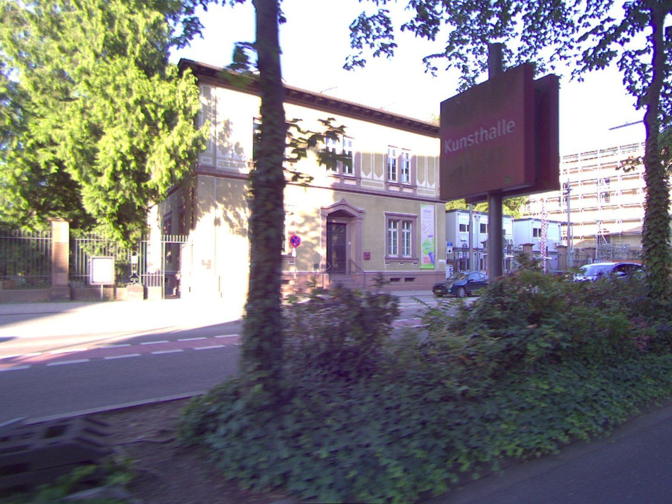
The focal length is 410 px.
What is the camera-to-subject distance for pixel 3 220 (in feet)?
53.4

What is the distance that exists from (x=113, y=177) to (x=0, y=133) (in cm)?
378

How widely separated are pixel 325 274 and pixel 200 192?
25.4 feet

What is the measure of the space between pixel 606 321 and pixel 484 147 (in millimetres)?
2336

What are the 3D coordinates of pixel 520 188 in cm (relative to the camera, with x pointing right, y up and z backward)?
(219, 73, -489)

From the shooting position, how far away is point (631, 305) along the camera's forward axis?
6157 millimetres

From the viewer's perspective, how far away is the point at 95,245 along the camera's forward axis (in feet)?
57.9

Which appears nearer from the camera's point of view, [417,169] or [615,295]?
[615,295]

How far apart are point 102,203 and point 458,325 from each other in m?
16.4

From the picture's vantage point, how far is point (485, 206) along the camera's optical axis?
5112mm

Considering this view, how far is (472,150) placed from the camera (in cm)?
496

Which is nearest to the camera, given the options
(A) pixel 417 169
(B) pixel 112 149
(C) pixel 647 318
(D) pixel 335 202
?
(C) pixel 647 318

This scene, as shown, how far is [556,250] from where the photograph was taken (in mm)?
37237

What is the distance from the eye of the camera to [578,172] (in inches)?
2522

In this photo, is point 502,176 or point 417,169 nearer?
point 502,176

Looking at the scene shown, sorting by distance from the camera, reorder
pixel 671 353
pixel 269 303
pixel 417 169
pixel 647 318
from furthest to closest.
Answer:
pixel 417 169
pixel 647 318
pixel 671 353
pixel 269 303

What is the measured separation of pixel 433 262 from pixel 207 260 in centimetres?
1494

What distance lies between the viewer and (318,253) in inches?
898

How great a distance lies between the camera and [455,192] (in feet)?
17.1

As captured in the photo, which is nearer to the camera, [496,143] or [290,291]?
[290,291]

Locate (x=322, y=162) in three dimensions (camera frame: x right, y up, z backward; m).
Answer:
(-0.10, 0.67, -3.20)

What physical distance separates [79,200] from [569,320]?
19328 millimetres

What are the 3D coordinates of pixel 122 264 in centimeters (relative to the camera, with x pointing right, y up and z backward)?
(-965, -54, -1881)
